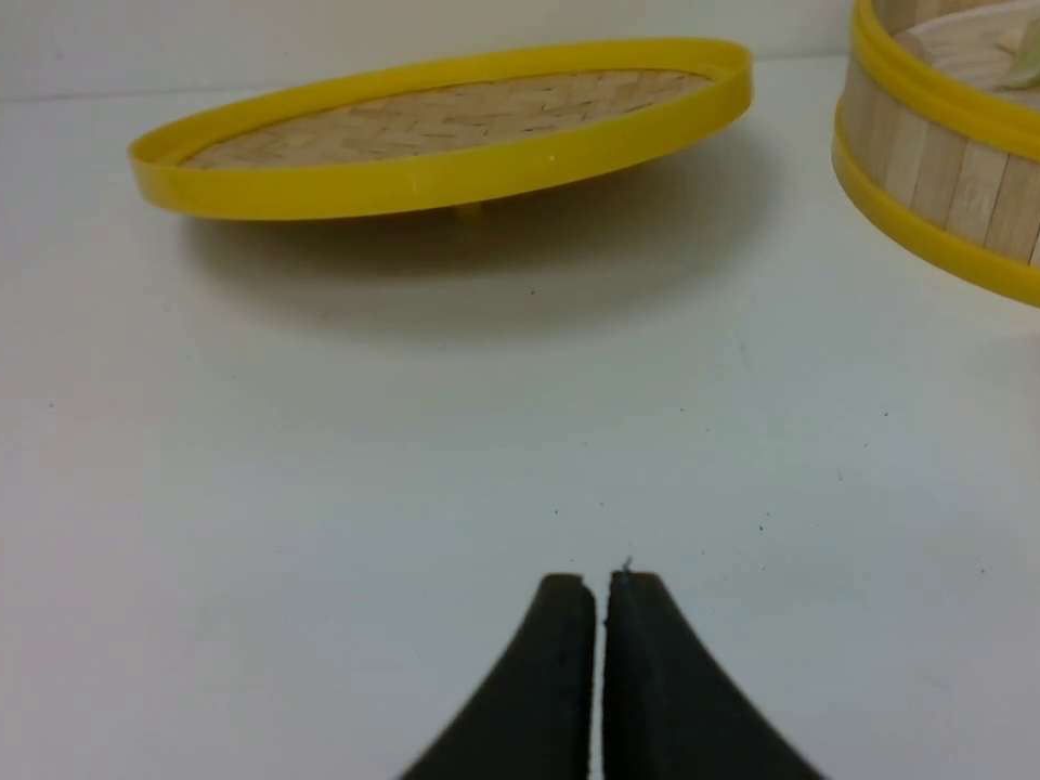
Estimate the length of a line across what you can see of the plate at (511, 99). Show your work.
Real span ≈ 23.2 cm
Opposite edges: (135, 177), (751, 91)
Span in pixels = √((751 - 135)² + (177 - 91)²) = 622 px
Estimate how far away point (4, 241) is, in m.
0.433
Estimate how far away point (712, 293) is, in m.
0.408
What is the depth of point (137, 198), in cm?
46.2
